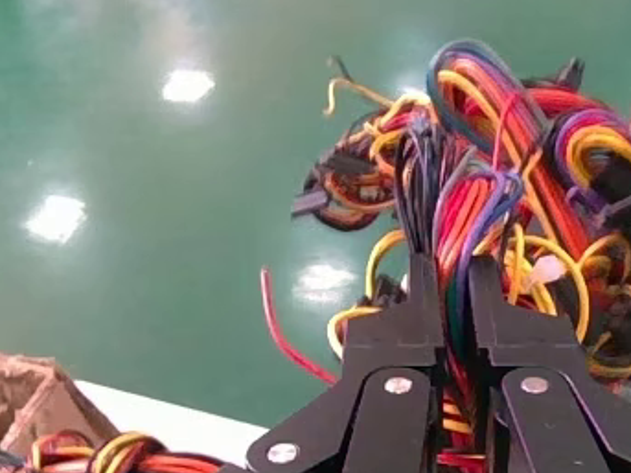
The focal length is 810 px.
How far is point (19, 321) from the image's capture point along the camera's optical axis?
74.72 inches

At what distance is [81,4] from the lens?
3.022 metres

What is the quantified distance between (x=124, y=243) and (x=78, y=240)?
0.123 m

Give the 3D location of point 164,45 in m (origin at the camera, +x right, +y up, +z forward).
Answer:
(-0.489, 0.629, 2.746)

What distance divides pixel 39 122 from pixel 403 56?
111.7 cm

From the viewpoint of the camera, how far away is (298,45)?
8.650 feet

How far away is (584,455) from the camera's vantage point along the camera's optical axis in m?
0.095

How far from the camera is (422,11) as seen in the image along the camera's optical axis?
8.978ft

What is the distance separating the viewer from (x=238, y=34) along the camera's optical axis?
2732 mm

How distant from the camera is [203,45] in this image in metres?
2.717

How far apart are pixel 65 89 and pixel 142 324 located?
109.1 centimetres

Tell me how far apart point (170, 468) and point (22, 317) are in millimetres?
1743

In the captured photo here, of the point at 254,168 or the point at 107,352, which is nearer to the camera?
the point at 107,352

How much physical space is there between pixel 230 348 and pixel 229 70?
112.4 centimetres

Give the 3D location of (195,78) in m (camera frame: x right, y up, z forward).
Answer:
(-0.363, 0.489, 2.570)

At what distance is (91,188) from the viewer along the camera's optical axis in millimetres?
2226

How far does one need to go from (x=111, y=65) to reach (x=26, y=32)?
44.1 cm

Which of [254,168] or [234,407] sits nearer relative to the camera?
[234,407]

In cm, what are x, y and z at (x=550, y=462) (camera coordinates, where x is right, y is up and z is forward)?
(2.9, -2.8, 9.5)

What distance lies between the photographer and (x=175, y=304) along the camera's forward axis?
1868 mm
